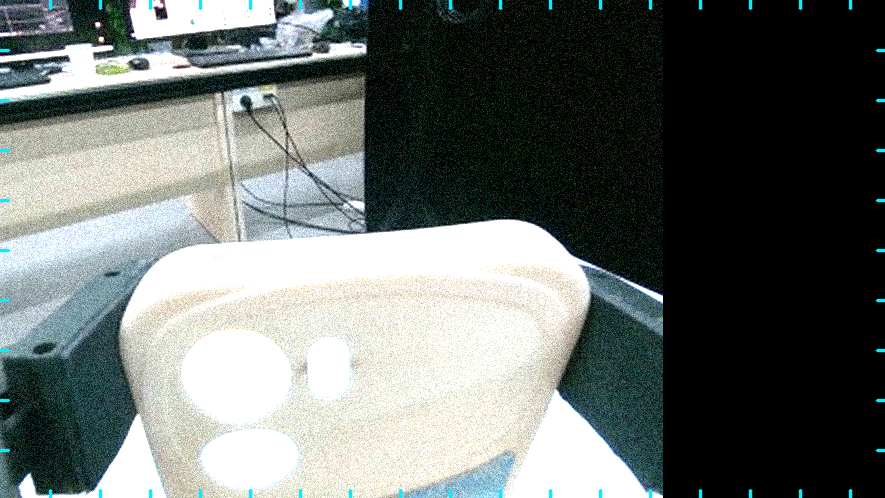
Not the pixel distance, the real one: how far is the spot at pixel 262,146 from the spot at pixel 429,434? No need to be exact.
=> 167 cm
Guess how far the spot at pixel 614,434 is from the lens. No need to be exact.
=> 8 cm
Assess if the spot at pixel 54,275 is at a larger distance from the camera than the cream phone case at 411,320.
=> yes
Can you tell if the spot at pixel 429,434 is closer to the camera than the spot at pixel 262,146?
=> yes
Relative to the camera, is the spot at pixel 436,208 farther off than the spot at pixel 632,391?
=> yes
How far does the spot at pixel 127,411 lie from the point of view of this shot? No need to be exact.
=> 8 cm
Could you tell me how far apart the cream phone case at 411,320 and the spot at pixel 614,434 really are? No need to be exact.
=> 4 cm
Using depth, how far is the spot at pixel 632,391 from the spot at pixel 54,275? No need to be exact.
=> 206 cm
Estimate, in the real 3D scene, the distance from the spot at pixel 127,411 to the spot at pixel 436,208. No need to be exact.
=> 153 cm
